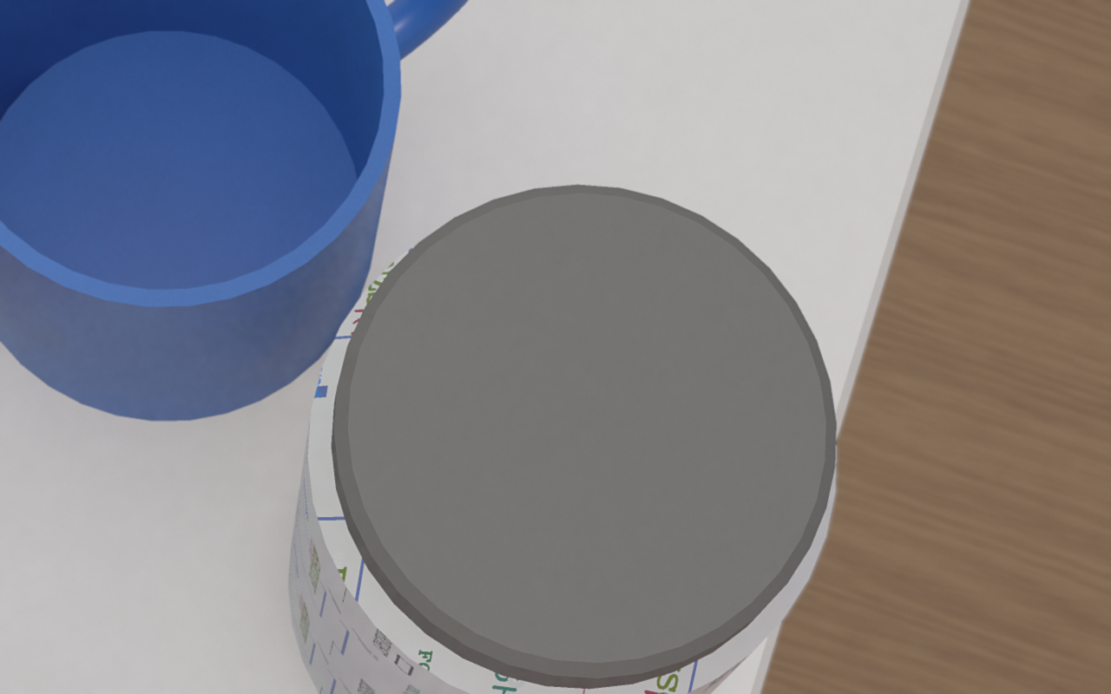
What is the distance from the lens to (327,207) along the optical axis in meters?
0.666

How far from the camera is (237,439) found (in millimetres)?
658

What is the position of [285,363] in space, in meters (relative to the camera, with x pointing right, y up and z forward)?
(-0.050, -0.003, 0.642)

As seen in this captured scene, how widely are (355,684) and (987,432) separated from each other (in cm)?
88.4

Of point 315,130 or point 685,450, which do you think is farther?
point 315,130

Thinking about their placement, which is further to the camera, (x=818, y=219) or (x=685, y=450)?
(x=818, y=219)

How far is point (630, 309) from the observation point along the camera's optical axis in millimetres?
523

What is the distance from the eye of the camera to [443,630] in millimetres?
511

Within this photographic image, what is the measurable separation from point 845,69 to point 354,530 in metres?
0.210

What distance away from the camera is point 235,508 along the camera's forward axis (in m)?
0.654

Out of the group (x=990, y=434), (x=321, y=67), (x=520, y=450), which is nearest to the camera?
(x=520, y=450)

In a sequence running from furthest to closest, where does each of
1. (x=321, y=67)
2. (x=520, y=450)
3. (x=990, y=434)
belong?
(x=990, y=434) > (x=321, y=67) > (x=520, y=450)

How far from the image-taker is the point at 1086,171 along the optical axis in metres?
1.479

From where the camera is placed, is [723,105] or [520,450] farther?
[723,105]

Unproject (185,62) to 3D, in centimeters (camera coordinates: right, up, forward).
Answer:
(-7.2, 5.5, 67.1)

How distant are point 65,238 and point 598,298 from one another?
17.0cm

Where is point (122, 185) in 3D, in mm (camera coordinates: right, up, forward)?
(-84, 31, 663)

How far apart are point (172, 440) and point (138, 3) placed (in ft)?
0.274

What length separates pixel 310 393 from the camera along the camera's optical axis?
2.170 ft

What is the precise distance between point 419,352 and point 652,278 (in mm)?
38

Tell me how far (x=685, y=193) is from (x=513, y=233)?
0.158 m

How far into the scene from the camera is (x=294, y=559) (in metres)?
0.608

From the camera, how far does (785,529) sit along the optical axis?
51.8 cm
